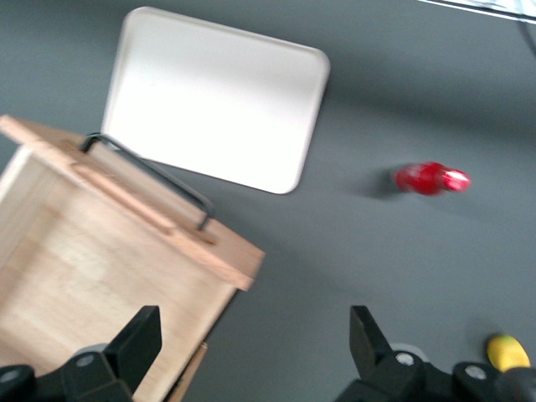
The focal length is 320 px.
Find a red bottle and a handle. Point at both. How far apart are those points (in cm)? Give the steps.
Red bottle: at (430, 177), depth ≈ 45.2 cm
Handle: at (196, 198), depth ≈ 35.9 cm
Gap in the image plane ≈ 30.9 cm
Depth gap = 45.2 - 35.9 = 9.3 cm
Straight-line distance = √(gap in the image plane² + depth gap²) = √(30.9² + 9.3²) = 32.3 cm
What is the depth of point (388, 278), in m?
0.61
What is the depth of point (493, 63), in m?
0.57
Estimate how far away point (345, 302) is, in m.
0.62
